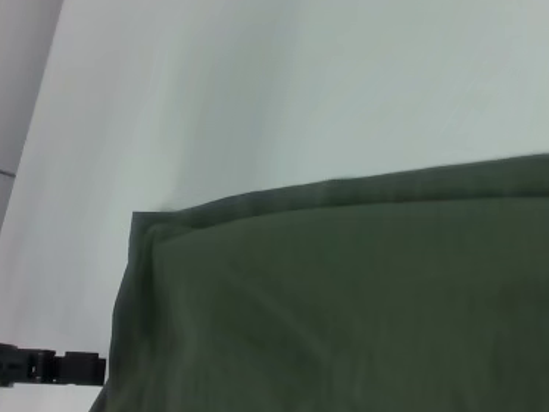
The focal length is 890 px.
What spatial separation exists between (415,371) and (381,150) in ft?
0.358

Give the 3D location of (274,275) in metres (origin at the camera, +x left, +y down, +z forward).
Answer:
(0.000, 0.034, 0.436)

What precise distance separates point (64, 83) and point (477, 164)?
56.9 cm

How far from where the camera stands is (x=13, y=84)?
3.055 ft

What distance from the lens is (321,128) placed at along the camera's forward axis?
45.0 cm

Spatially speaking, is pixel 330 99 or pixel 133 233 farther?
pixel 133 233

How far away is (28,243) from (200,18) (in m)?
0.291

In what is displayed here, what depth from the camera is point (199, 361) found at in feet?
1.552

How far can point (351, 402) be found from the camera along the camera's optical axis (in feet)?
1.221

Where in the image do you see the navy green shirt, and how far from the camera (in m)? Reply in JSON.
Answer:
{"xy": [455, 374], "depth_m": 0.325}

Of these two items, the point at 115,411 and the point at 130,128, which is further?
the point at 130,128

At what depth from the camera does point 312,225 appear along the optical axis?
421mm

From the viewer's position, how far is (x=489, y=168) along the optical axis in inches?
12.98

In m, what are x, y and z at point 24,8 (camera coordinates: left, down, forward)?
(0.255, -0.202, 0.933)

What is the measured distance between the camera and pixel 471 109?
361 millimetres

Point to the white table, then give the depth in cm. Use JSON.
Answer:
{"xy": [427, 19], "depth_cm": 40.1}

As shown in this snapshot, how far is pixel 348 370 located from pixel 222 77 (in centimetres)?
24.3

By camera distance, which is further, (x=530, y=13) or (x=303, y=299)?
(x=303, y=299)

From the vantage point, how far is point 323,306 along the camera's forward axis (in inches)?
15.86
